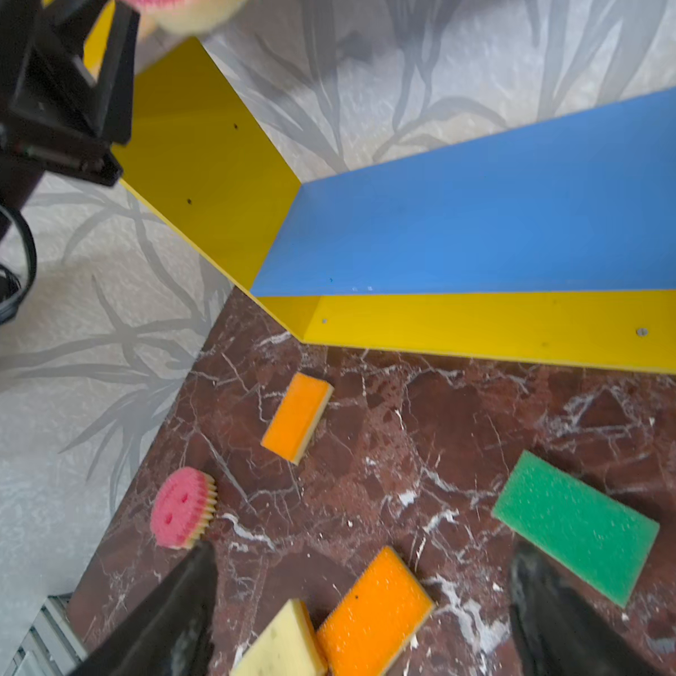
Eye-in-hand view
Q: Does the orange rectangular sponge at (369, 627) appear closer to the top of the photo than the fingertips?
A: no
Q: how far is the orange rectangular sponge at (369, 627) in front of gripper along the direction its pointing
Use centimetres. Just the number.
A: 15.6
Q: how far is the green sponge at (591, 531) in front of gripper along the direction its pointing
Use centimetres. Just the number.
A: 16.2
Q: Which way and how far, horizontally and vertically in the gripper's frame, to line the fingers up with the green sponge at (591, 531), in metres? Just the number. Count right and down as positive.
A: [0.197, 0.193]
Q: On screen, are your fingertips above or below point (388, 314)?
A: below
